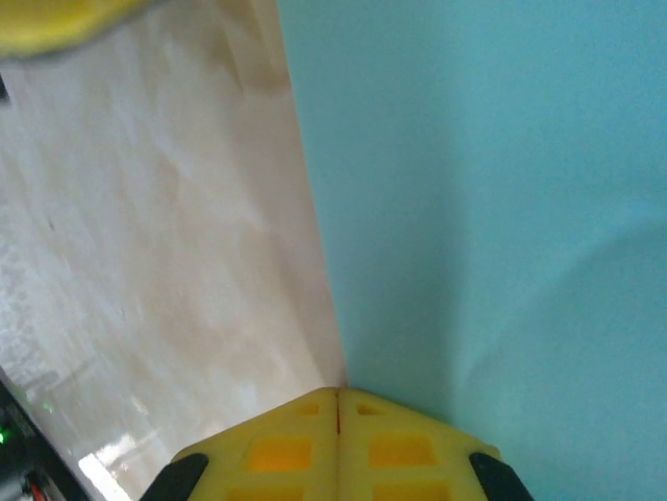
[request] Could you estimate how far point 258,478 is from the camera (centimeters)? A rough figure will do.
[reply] 6 centimeters
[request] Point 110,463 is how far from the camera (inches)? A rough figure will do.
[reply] 9 inches
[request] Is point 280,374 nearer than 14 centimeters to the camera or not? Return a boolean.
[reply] true
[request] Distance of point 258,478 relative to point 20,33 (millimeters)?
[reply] 78 millimeters
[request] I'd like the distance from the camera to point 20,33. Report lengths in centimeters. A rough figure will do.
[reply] 6 centimeters
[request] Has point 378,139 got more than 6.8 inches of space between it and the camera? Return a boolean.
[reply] false
